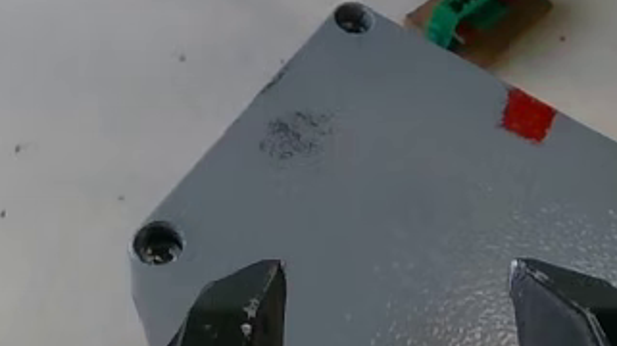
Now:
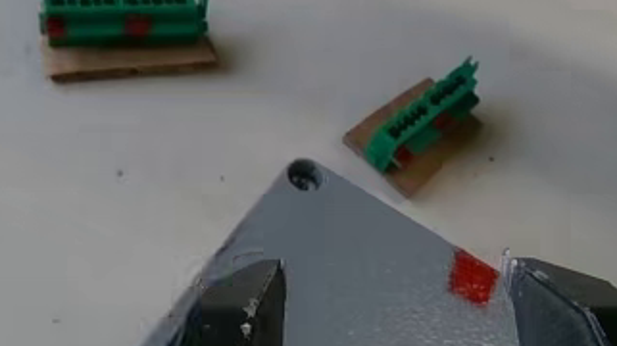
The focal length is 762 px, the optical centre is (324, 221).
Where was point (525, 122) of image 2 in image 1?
out of view
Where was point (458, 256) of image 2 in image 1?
[512, 94]
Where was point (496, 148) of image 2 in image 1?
[568, 28]
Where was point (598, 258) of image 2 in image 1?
out of view
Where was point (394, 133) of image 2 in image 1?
[456, 7]
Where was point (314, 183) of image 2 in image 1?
[363, 28]
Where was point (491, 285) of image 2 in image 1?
[547, 123]
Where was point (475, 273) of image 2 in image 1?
[531, 111]
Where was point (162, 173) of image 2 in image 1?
[222, 57]
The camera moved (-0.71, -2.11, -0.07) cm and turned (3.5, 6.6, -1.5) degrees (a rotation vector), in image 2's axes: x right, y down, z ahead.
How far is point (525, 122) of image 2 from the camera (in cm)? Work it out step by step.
In image 1: out of view, so can't triangulate
Estimated depth ≈ 26.2 cm
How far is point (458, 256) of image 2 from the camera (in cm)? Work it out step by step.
In image 1: (512, 94)
Lens distortion: small
With the camera's turn undone = (512, 94) rotated by (-3.5, -6.6, 1.5) degrees = (422, 147)
Shift in y = 147 − 256 = -109 px
Pixels from centre = 147 − 221 = -74 px
Depth = (focal length × move down − pixels from centre × move ahead) / shift = (762 × (-2.11) − (-74) × (-0.07)) / (-109) = (-1607.82 − 5.18) / (-109) = -1613 / (-109) = 14.8 cm
